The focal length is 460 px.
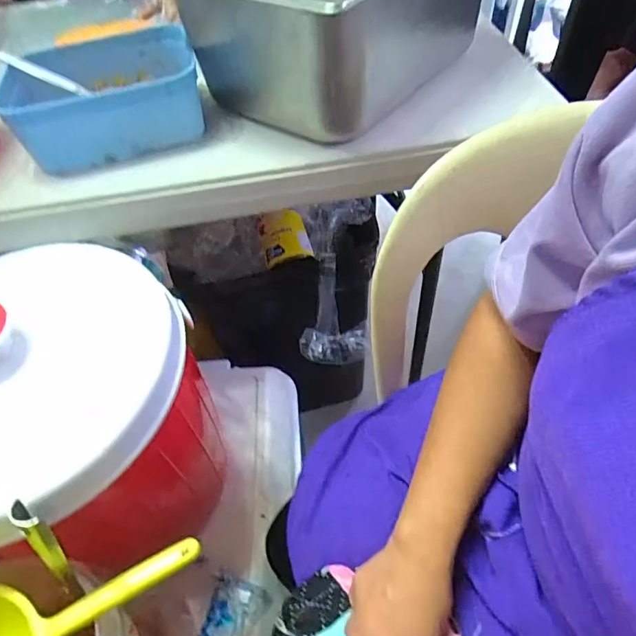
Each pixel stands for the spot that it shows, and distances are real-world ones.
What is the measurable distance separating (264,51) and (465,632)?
519 millimetres

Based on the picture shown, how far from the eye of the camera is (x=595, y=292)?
22.6 cm

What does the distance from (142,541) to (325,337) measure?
1.288 ft

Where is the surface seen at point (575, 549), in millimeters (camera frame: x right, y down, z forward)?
(134, 120, 244)

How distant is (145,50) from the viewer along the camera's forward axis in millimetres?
537

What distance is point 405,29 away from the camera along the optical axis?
1.443ft

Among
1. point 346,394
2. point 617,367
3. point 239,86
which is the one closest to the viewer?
point 617,367

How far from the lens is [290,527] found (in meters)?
0.482

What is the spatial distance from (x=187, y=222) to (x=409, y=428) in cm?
30.0

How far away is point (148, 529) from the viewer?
519 mm

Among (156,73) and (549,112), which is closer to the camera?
(549,112)

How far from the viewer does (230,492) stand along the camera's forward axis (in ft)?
1.975

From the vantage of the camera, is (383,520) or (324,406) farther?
(324,406)

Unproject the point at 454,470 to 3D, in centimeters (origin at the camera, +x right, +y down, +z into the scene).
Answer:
(10.9, 12.2, 37.4)

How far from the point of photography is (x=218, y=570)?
0.522 meters

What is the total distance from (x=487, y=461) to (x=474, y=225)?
207 millimetres

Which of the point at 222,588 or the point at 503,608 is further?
the point at 222,588

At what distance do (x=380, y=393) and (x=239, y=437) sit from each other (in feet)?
0.835

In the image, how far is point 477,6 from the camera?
50.7cm

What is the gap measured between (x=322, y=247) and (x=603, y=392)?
0.584 meters

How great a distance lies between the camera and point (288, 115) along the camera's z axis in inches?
18.78

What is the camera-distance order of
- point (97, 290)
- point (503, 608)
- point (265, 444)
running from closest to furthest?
point (503, 608), point (97, 290), point (265, 444)

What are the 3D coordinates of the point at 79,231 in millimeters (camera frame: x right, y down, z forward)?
(-243, -88, 470)
